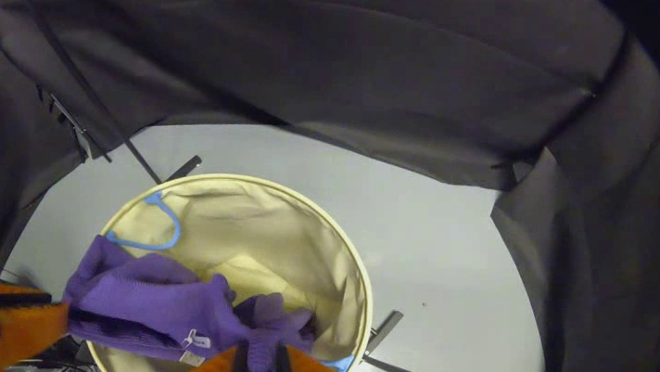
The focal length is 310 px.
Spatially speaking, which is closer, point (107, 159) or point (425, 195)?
point (425, 195)

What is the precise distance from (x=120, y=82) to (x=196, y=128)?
0.355 metres

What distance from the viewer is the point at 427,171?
847mm

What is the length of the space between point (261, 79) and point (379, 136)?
40.2 centimetres

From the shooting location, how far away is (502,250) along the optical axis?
2.372ft

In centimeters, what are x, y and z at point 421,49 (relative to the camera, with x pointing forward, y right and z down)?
(67.1, 25.3, -39.6)

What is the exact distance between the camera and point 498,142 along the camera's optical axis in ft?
2.916

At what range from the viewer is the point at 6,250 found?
0.787 m

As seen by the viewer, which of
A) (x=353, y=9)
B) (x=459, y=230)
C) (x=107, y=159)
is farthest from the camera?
(x=107, y=159)

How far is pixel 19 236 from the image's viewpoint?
0.864 meters

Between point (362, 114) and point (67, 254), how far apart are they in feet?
4.407

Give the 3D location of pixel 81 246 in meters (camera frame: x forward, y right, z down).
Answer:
(0.885, -1.015, 0.256)

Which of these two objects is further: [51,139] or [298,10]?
[51,139]

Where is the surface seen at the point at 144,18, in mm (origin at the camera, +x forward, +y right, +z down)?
(582, -458, -560)

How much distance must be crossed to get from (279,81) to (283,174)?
0.319 m

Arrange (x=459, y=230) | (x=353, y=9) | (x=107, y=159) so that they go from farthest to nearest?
(x=107, y=159) > (x=459, y=230) > (x=353, y=9)

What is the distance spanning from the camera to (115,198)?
959mm

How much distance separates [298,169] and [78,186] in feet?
3.425

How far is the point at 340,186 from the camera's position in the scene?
0.830 meters

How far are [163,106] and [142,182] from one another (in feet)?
1.140

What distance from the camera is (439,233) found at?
2.456 ft

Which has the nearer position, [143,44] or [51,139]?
[143,44]

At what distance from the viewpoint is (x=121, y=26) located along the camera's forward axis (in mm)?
588
